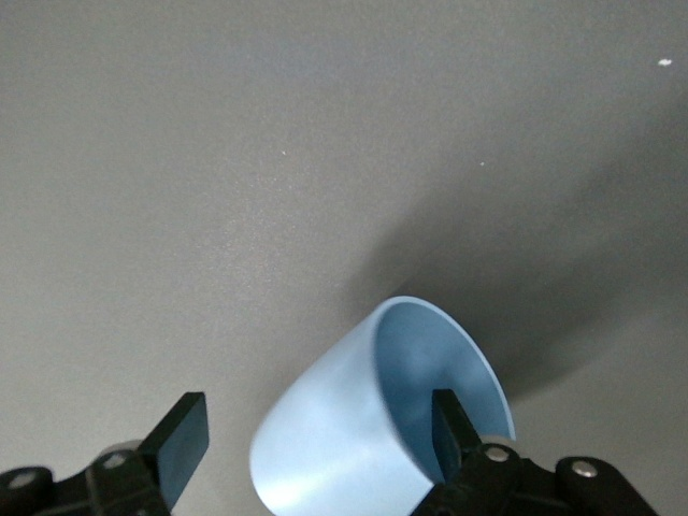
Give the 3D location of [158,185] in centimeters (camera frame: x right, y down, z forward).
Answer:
(-9.6, -3.9, 21.1)

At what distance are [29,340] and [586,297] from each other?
340 mm

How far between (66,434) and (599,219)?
37.6cm

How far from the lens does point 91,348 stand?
270mm

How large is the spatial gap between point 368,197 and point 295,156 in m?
0.037

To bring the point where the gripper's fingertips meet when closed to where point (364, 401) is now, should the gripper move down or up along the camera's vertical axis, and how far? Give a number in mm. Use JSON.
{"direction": "up", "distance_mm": 20}

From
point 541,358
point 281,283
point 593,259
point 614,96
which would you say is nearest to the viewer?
point 614,96

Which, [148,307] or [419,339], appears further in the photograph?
[148,307]

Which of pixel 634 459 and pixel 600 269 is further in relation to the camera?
pixel 634 459

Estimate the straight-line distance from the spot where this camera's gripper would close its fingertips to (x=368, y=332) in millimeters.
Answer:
47

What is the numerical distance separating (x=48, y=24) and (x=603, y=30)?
23.8 cm

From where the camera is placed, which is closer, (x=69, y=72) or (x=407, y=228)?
(x=407, y=228)

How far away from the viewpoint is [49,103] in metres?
0.212

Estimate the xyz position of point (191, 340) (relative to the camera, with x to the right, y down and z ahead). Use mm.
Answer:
(-91, 45, 242)

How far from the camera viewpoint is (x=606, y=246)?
0.162 m

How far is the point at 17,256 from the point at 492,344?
0.934 feet

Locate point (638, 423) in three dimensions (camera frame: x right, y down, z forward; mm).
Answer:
(129, 71, 184)

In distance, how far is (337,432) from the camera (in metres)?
0.135

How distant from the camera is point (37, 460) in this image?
336mm

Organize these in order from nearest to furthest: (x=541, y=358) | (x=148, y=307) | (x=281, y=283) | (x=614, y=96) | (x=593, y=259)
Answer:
(x=614, y=96), (x=593, y=259), (x=541, y=358), (x=281, y=283), (x=148, y=307)

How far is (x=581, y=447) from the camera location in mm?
196

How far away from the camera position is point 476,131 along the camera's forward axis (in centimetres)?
16.1

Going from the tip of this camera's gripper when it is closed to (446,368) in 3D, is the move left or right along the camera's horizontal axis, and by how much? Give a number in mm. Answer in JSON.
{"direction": "right", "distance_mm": 52}

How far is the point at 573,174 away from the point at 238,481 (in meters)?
0.266

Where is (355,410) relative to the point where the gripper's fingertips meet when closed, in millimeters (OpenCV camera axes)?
(13, -16, -34)

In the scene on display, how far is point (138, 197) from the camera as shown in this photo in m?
0.217

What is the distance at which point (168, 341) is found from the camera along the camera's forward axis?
24.8 centimetres
